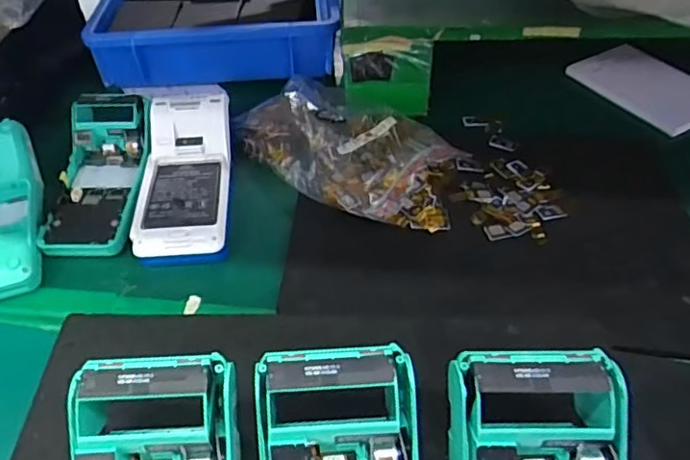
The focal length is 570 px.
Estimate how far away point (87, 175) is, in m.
0.523
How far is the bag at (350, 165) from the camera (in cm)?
56.5
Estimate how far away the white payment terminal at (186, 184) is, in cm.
52.6
